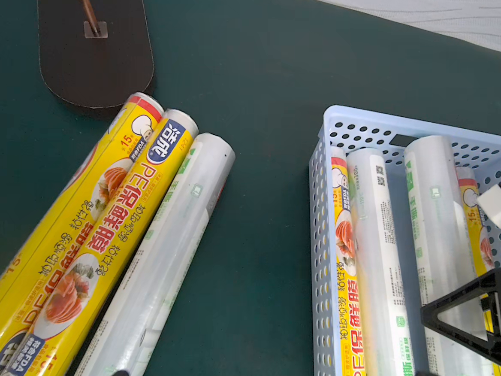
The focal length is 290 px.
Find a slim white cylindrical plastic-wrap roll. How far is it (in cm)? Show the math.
Position in the image: (388, 349)
Edges: (361, 317), (406, 312)
Size in pixels = √((406 − 361)² + (317 − 312)²) = 45 px
Physical size ≈ 4.3 cm
Depth = focal length × physical size ÷ size in pixels = 290 × 4.3 ÷ 45 = 27.7 cm
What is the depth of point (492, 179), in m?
0.38
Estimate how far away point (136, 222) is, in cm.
27.2
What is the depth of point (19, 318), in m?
0.23
